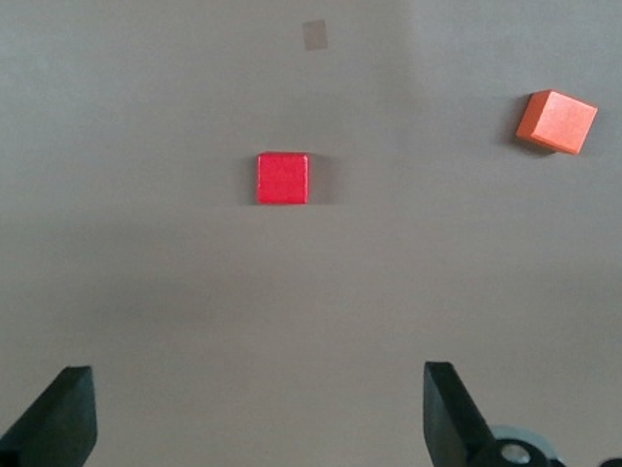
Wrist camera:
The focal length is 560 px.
Input: Robot, how far forward along the gripper's pointing direction is the red block at x=282, y=171 from your fingertips? Answer in a sentence.
Output: Depth-wise, along the approach, the red block at x=282, y=171 lies in front of the fingers by 15.4 inches.
Input: In the gripper's frame of reference, is the red block at x=282, y=171 up or down from the jaws' axis, and how much? Answer in a sentence.
Output: In the end effector frame, the vertical misalignment between the approach axis and the red block at x=282, y=171 is 0.8 inches up.
